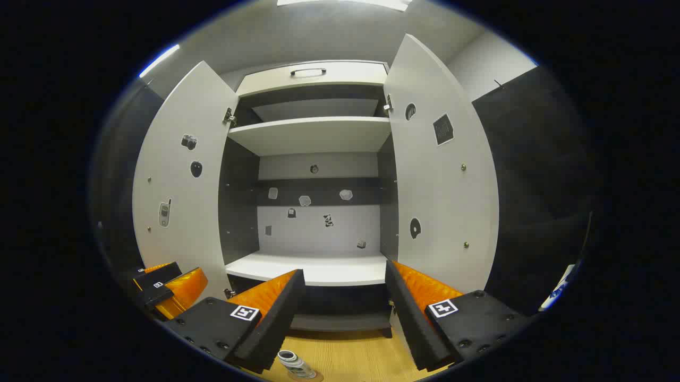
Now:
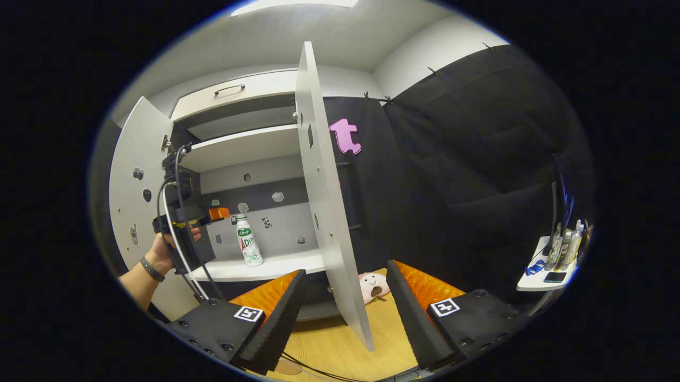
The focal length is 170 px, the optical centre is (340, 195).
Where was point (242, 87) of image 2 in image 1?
[323, 71]
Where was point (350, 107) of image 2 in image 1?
hidden
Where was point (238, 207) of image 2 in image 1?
[299, 200]
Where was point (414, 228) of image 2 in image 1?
hidden
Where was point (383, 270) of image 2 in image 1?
hidden
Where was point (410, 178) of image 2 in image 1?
hidden
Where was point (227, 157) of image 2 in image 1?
[298, 143]
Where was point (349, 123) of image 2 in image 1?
hidden
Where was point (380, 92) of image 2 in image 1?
hidden
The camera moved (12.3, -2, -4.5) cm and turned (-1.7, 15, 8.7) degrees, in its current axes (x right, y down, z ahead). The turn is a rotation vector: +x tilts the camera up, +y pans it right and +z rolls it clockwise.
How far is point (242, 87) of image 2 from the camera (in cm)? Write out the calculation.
Match in image 1: (323, 71)
Lens distortion: too large to triangulate
Estimated depth ≈ 41.1 cm
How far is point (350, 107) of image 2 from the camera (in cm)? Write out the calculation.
Match in image 1: hidden, so can't triangulate
Estimated depth ≈ 110.1 cm
